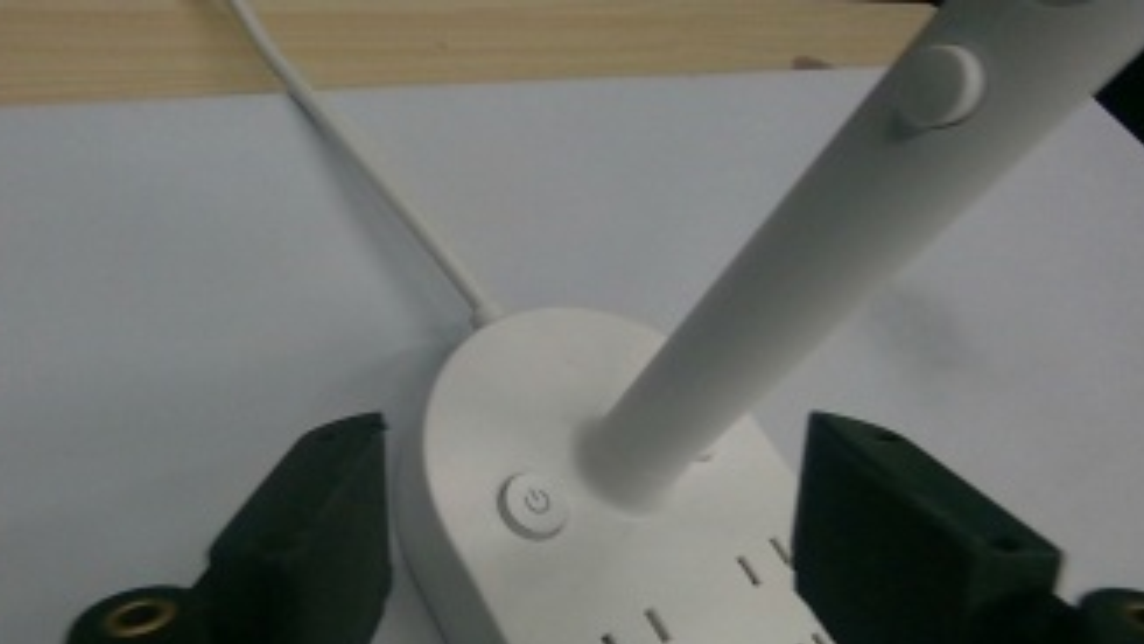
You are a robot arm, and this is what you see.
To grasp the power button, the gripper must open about 0.5in.
